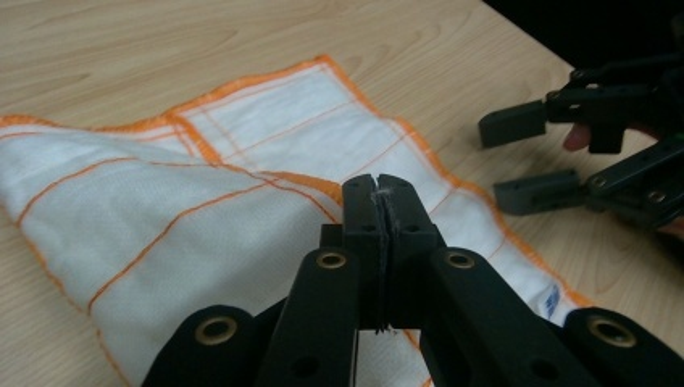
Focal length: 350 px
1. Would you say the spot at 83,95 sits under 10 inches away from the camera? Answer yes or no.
Yes
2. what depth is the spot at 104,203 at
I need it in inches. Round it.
6 inches
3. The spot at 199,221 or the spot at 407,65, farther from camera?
The spot at 407,65
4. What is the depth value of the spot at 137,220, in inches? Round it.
6 inches
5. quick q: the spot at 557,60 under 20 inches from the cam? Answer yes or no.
Yes
